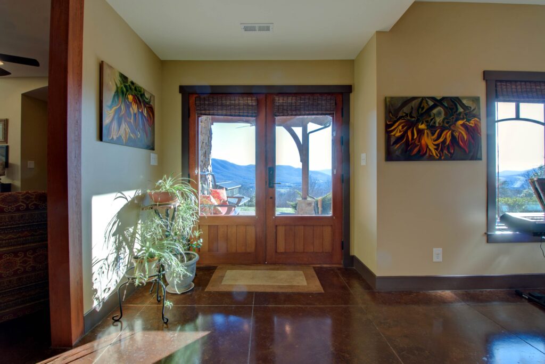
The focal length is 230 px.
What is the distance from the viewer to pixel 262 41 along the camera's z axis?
101 inches

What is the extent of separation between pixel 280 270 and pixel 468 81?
2898mm

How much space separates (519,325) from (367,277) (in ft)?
3.80

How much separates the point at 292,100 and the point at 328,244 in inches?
75.8

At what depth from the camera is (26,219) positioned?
179 cm

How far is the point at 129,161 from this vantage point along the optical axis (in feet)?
7.41

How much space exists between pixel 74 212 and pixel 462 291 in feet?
11.6

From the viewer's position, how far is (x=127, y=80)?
2.22 m

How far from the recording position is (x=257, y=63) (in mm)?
2963

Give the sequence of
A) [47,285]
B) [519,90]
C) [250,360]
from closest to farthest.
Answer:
[250,360]
[47,285]
[519,90]

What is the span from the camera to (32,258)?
1.85m

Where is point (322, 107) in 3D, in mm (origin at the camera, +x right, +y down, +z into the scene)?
(642, -954, 2986)

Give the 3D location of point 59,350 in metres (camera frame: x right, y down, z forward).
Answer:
(-1.44, 1.14, 1.56)

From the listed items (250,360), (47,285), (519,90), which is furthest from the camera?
(519,90)

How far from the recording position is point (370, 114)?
2520mm

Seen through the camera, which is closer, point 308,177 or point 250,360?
point 250,360

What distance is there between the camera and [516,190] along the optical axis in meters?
2.46

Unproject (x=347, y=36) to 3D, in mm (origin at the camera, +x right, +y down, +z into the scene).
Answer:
(792, -1538, 2451)

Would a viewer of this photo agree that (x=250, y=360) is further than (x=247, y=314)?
No

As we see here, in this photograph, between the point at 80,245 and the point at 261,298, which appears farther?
the point at 261,298

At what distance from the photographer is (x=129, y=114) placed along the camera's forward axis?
2230 millimetres

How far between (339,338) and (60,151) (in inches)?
92.6

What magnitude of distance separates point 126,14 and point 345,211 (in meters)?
3.10
